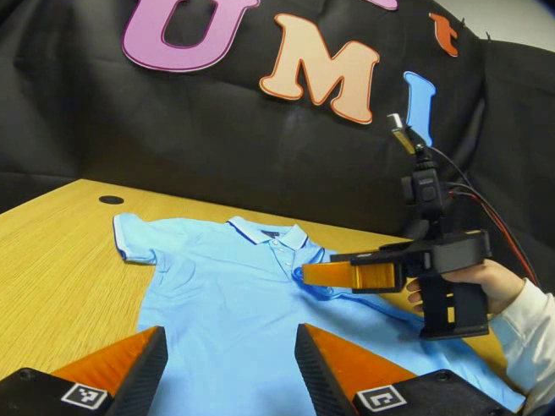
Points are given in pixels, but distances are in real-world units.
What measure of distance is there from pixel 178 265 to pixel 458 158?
92.5cm

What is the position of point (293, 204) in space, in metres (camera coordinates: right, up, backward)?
(0.041, 0.011, -0.701)

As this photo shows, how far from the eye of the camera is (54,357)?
0.116 meters

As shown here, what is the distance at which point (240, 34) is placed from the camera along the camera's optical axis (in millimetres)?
528

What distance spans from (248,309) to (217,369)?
10.0 centimetres

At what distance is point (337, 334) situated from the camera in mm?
257

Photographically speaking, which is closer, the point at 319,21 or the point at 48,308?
the point at 48,308

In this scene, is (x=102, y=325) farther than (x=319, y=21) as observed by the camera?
No

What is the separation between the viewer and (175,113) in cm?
55.5

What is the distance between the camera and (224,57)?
0.538m

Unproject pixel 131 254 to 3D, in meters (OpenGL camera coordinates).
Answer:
(-0.175, -0.064, -0.288)

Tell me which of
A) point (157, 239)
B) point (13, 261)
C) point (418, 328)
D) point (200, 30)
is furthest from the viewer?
point (200, 30)

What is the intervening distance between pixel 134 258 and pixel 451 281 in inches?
13.70

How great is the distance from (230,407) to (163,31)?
759 millimetres

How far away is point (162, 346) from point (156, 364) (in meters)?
0.018

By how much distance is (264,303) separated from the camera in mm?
285

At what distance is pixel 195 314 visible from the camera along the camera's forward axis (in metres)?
0.233

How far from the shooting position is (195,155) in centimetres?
59.9

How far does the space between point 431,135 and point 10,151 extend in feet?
3.921

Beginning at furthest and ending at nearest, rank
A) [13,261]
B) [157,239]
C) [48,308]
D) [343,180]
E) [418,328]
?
[343,180] > [157,239] > [418,328] > [13,261] > [48,308]

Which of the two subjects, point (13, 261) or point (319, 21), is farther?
point (319, 21)

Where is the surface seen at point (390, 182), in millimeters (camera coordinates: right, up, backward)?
(335, 87, -748)

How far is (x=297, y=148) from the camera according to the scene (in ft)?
2.137
